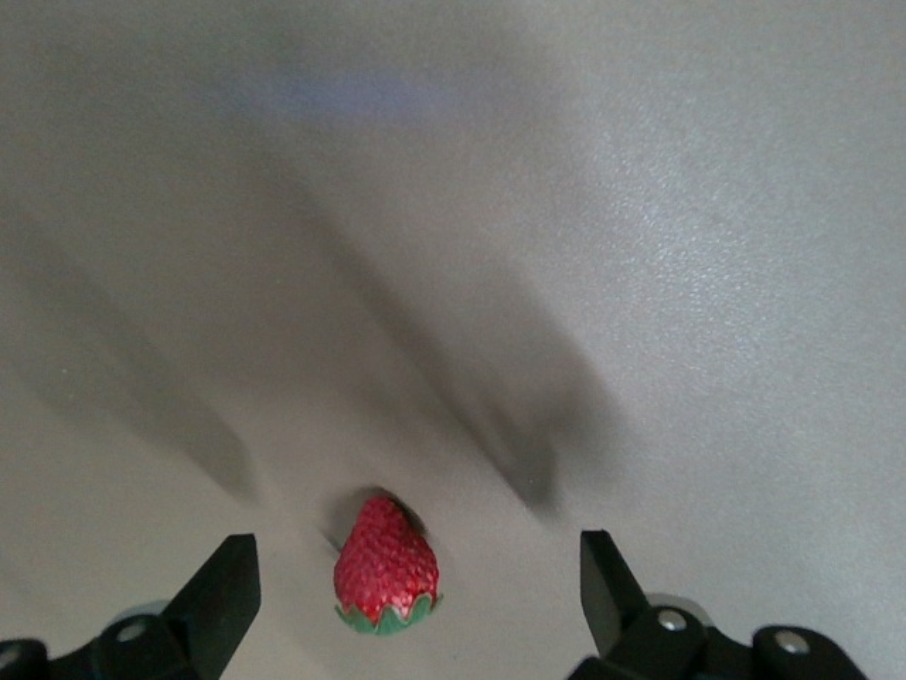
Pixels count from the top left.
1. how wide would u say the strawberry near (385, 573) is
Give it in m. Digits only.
0.028
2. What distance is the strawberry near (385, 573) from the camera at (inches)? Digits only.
5.8
